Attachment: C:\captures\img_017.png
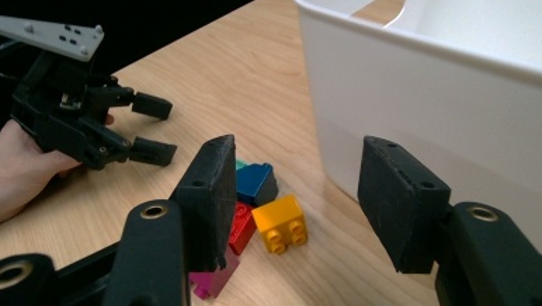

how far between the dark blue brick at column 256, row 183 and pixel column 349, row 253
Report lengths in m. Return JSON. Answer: {"estimate_m": 0.081}
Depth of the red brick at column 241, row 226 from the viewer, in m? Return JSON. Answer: {"estimate_m": 0.218}
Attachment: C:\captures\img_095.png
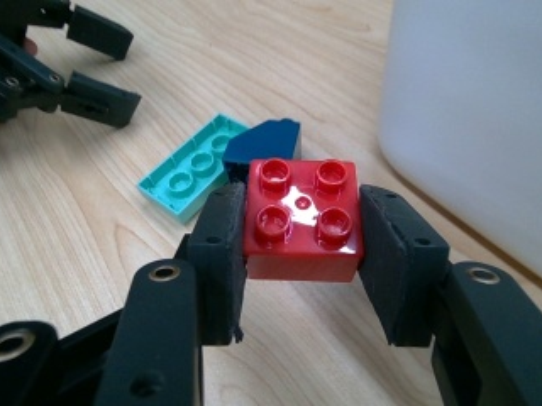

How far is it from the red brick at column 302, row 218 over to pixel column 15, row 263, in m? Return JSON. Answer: {"estimate_m": 0.158}
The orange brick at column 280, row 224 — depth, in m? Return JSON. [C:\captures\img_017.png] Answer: {"estimate_m": 0.200}
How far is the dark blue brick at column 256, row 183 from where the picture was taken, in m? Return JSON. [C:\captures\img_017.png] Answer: {"estimate_m": 0.226}
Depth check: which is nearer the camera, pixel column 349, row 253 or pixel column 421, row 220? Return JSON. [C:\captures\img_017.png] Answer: {"estimate": "pixel column 421, row 220"}
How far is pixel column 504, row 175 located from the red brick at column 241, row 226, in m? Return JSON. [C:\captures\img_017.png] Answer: {"estimate_m": 0.158}
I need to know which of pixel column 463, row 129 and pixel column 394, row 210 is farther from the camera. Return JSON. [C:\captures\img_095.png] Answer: {"estimate": "pixel column 463, row 129"}
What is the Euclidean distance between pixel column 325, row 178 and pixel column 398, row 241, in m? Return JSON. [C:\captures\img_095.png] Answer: {"estimate_m": 0.044}
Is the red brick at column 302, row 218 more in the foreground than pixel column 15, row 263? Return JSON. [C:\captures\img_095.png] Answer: {"estimate": true}
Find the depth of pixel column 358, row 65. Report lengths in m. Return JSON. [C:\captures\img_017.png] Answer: {"estimate_m": 0.134}
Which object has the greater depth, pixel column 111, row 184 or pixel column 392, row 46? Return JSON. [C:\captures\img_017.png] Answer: {"estimate": "pixel column 111, row 184"}
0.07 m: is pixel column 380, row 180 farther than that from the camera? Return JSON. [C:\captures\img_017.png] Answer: {"estimate": true}
